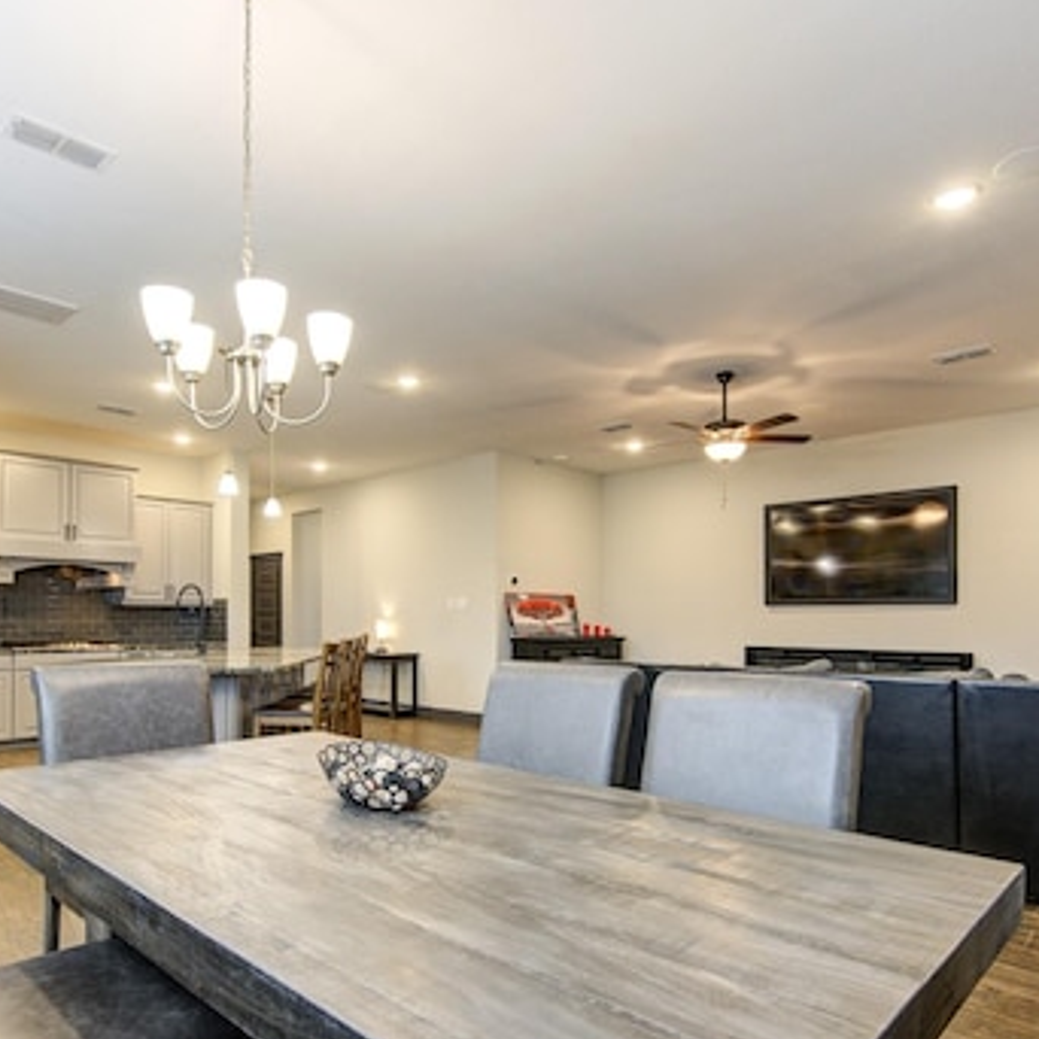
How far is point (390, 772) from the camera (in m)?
1.601
